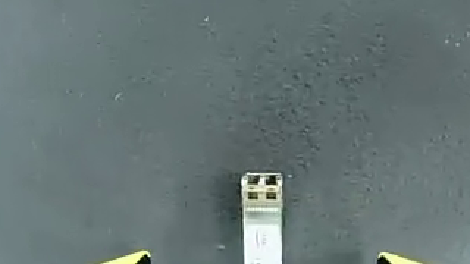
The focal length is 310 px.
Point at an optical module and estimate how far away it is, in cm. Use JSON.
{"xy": [262, 245], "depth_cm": 10.4}
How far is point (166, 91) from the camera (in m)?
0.112
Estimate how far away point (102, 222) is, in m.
0.115
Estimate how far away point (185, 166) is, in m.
0.112
